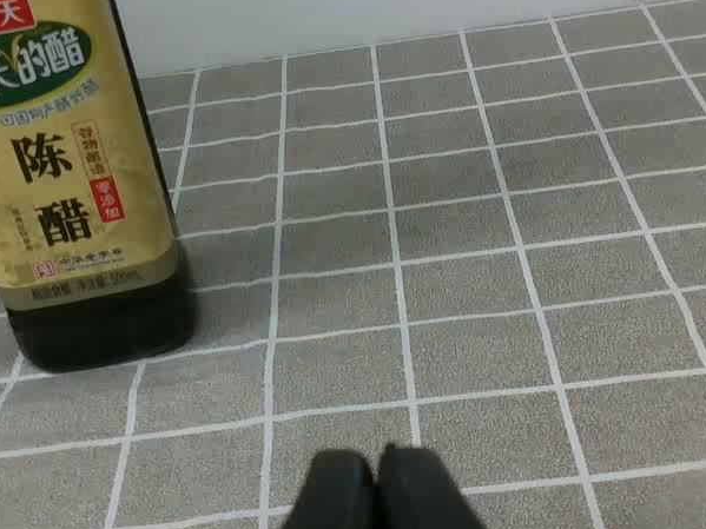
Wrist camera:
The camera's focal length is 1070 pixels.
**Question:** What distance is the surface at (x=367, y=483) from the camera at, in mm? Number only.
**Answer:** 105

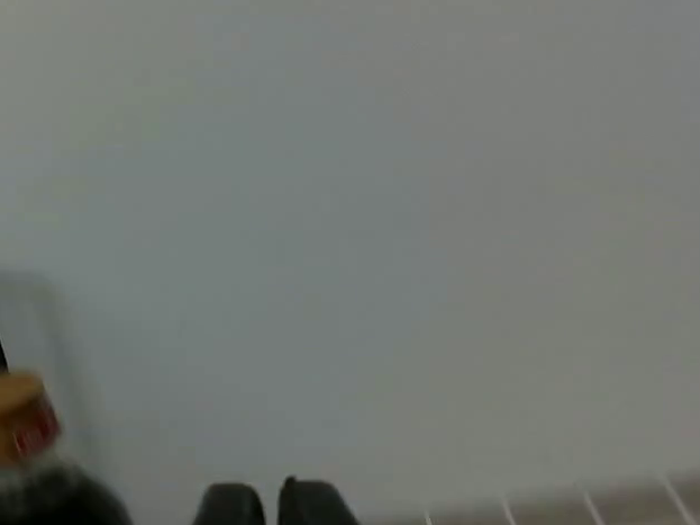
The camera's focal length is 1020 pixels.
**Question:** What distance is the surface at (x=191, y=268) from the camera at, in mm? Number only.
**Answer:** 561

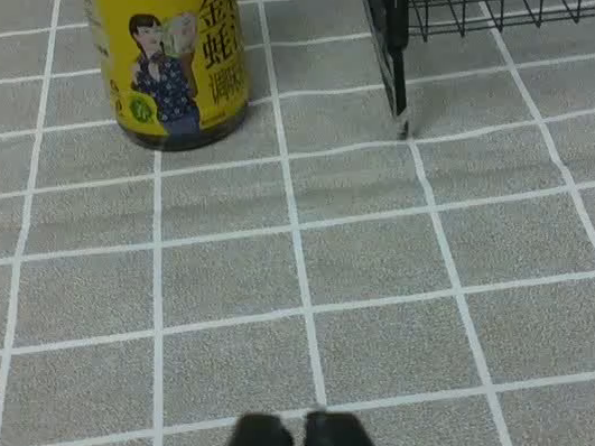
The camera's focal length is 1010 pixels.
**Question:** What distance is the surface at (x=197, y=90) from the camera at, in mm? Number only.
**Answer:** 367

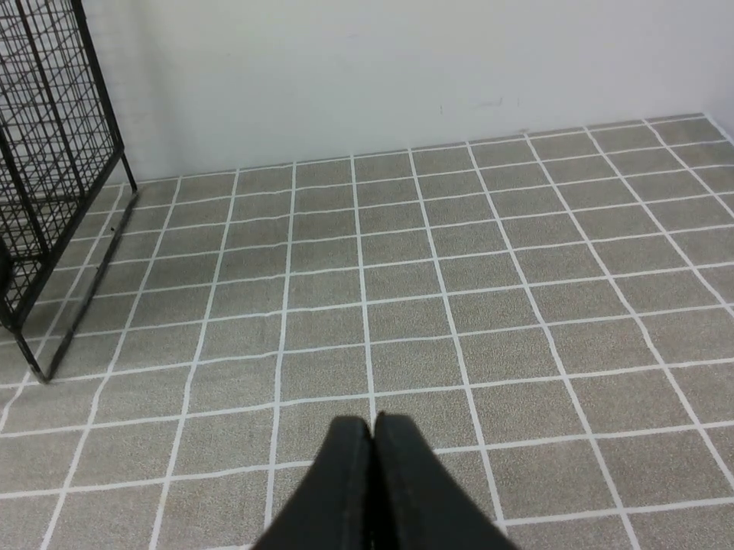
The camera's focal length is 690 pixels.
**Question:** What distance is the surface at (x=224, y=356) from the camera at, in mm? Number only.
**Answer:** 391

